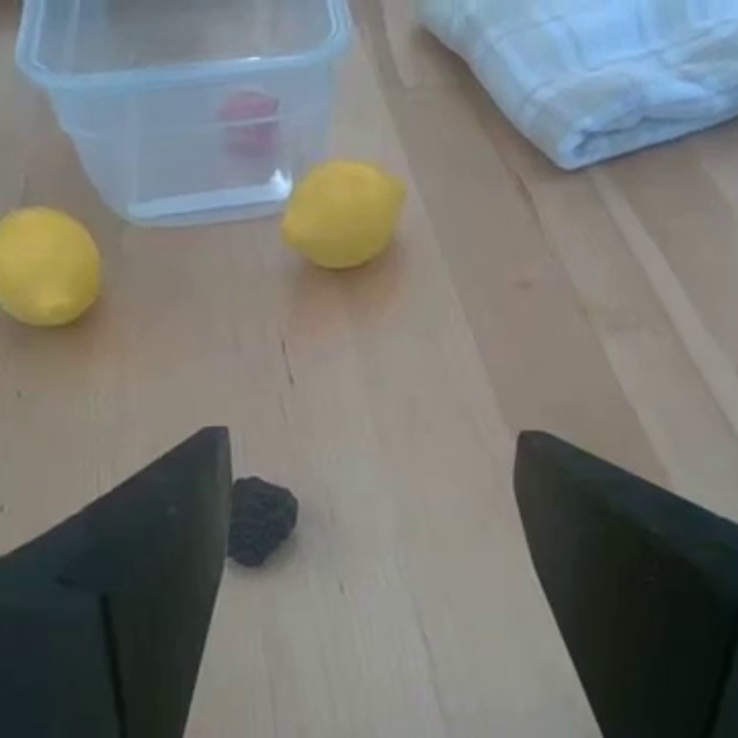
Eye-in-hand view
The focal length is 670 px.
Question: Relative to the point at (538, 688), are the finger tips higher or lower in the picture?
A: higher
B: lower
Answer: A: higher

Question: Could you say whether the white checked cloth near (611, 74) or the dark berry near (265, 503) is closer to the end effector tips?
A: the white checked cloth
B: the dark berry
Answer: B: the dark berry

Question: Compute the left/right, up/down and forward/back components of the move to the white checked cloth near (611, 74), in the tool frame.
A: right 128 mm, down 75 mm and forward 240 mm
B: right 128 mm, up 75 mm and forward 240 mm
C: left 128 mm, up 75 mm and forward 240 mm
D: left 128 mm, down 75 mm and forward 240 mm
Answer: B: right 128 mm, up 75 mm and forward 240 mm

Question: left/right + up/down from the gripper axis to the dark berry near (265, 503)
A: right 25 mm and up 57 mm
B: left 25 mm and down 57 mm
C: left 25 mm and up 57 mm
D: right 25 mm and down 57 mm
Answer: B: left 25 mm and down 57 mm

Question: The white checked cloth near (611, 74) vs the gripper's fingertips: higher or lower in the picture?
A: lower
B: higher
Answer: B: higher

